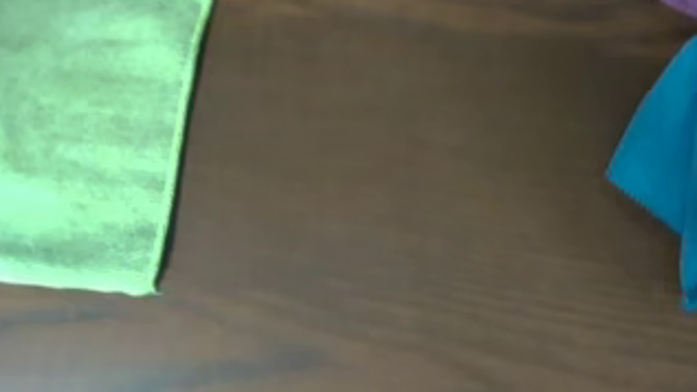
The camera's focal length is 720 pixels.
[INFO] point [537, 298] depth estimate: 36.2 cm
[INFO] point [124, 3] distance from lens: 39.9 cm
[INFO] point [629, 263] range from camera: 36.6 cm
